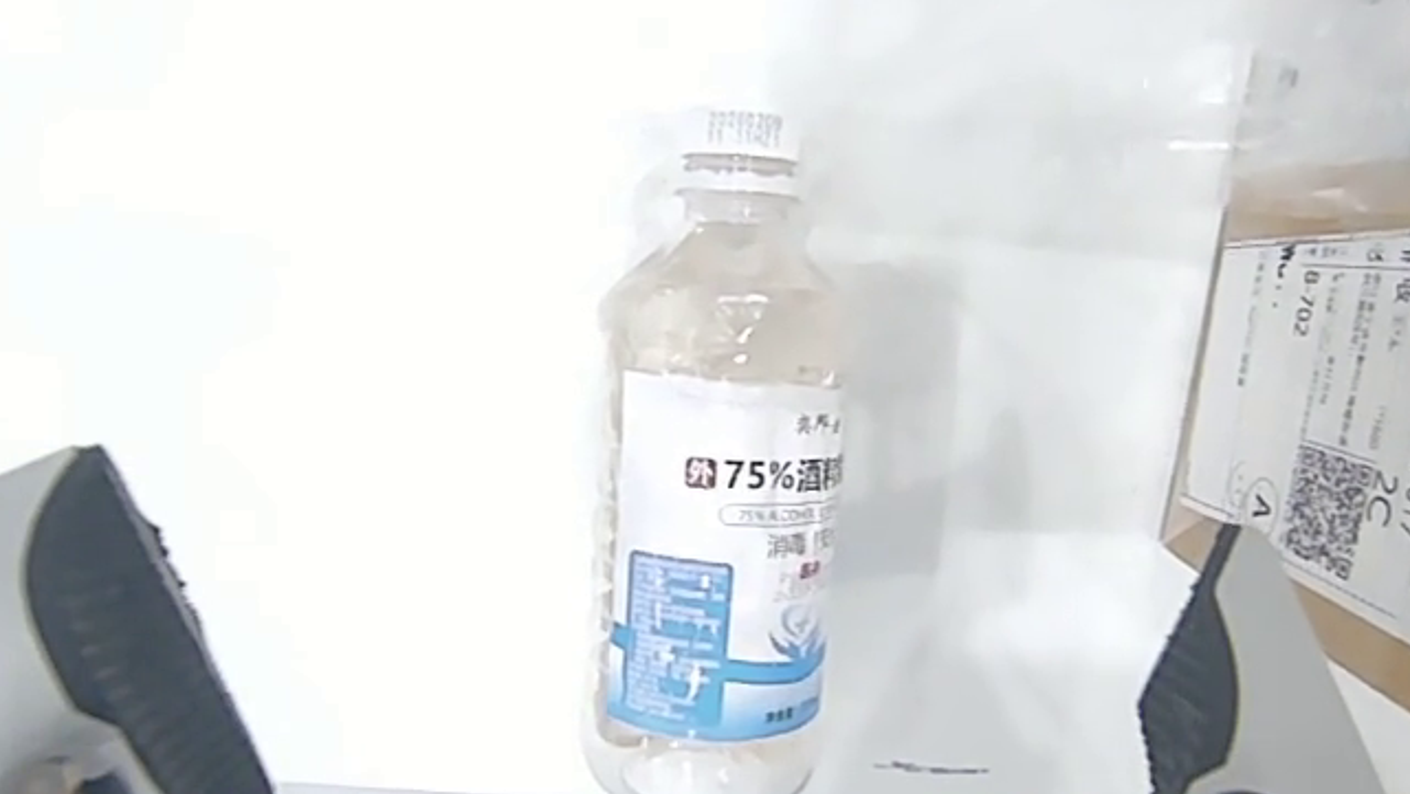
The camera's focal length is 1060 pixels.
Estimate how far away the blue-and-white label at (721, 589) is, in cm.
26.0
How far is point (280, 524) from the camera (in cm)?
31.9
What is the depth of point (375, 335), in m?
0.30
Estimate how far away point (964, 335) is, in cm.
30.2
